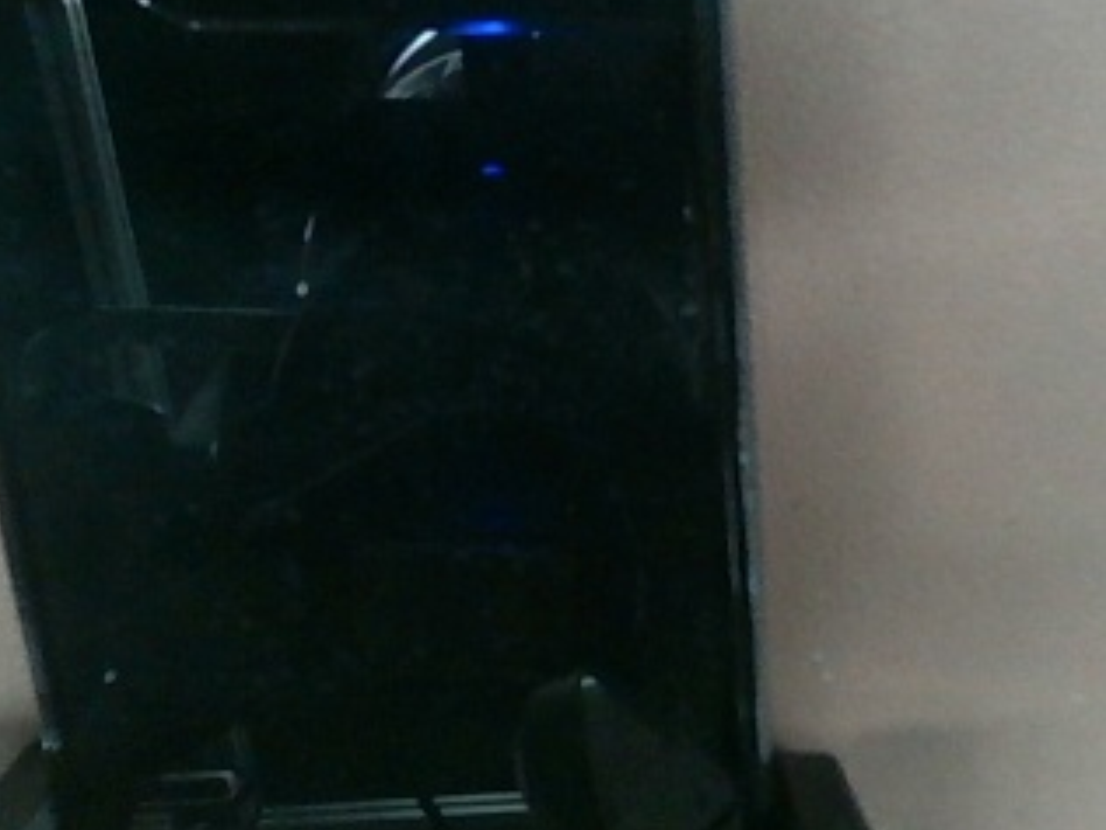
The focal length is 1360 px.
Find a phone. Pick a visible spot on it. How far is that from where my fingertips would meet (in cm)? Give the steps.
Where the fingertips would meet: at (444, 800), depth ≈ 16.4 cm
Phone: at (341, 232), depth ≈ 11.6 cm
Ahead = object depth - fingertip depth = 11.6 - 16.4 = -4.8 cm
Right of the fingertips ≈ -0.6 cm
Down from the fingertips ≈ -6.6 cm
Distance = √(ahead² + right² + down²) = √((-4.8)² + (-0.6)² + (-6.6)²) = 8.2 cm
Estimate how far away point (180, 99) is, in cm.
11.3
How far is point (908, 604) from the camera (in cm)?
14.5
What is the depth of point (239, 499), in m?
0.12
